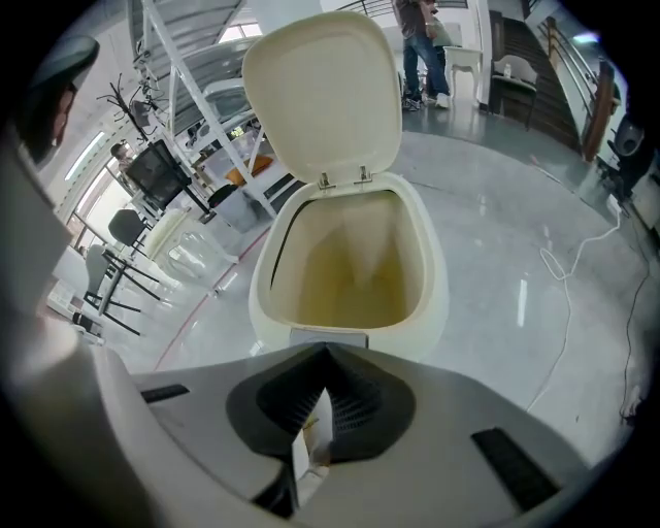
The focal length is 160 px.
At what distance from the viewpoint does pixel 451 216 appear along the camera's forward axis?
0.565m

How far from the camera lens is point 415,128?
56.1cm

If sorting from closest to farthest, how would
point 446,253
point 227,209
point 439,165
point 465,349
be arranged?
point 465,349, point 446,253, point 439,165, point 227,209

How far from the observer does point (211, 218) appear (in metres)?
1.289

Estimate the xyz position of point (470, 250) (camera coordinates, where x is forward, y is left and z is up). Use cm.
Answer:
(46.6, -52.8, 4.6)

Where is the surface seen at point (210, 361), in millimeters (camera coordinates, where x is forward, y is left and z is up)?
(510, 518, -432)

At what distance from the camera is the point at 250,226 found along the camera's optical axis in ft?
2.980

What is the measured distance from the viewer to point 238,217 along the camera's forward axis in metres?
0.823

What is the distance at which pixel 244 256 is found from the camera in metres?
0.796

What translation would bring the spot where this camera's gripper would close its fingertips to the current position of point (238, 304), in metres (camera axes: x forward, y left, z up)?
(0.525, 0.405, -0.139)

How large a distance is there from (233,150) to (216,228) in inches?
31.09

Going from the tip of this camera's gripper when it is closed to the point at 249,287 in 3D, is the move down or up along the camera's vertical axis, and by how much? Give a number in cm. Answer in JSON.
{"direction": "down", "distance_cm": 6.3}

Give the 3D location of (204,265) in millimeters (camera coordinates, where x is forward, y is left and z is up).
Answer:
(819, 782, -20)

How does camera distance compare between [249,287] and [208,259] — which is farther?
[208,259]

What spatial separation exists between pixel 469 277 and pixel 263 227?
3.373 ft

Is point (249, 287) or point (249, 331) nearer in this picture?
point (249, 331)

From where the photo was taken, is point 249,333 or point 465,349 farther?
point 249,333

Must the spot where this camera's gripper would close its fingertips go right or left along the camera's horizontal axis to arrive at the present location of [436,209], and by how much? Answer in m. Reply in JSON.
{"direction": "right", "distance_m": 0.488}

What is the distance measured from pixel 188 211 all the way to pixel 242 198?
2.091m

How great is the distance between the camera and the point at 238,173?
872mm

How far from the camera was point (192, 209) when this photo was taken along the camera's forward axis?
6.044 ft

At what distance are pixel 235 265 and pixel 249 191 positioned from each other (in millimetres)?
466

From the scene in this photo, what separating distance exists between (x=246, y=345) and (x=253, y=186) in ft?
2.504

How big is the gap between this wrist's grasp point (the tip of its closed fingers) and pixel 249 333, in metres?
0.585

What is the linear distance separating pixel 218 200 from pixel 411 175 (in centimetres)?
120.0

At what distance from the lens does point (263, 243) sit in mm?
807

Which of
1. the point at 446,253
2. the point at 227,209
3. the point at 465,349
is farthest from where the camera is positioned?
the point at 227,209
